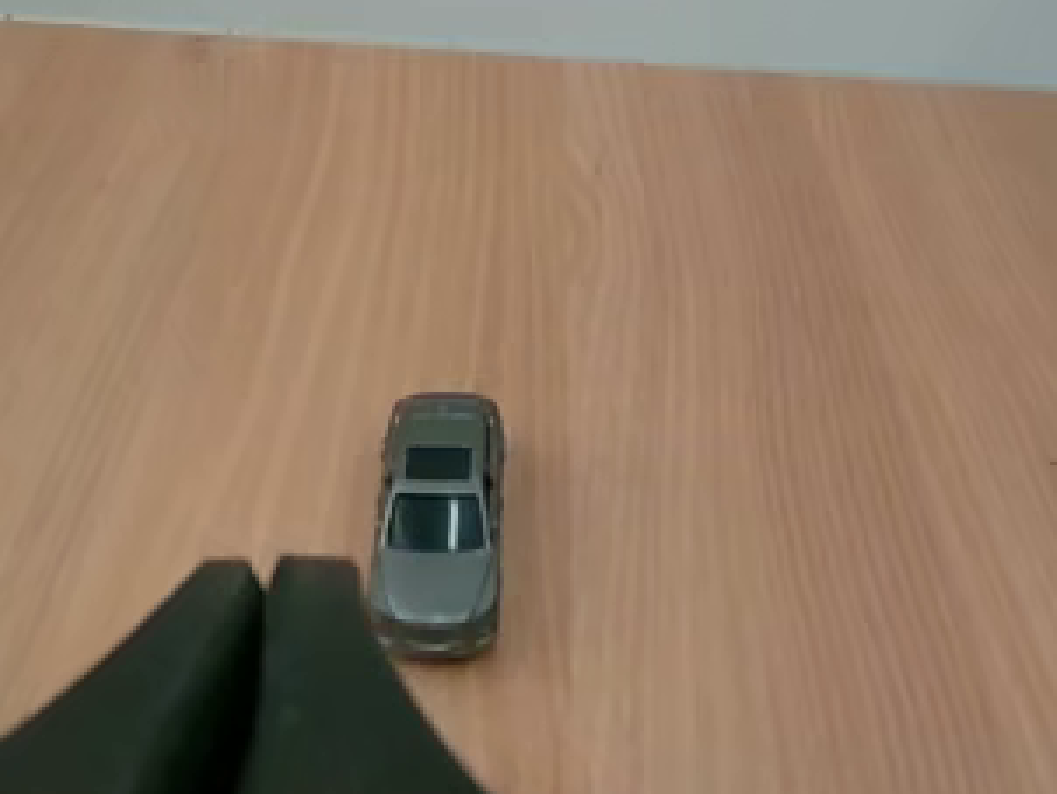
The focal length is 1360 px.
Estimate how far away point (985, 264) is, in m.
0.392
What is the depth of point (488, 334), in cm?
35.7
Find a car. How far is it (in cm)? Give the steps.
Pixel: (432, 596)
Edge pixels: (375, 523), (497, 528)
Apparent size = sqrt((497 - 375)**2 + (528 - 523)**2) = 122 px
True size ~ 2.5 cm
Depth = focal length * true size / apparent size = 1360 * 2.5 / 122 = 27.9 cm
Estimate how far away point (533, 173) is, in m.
0.422
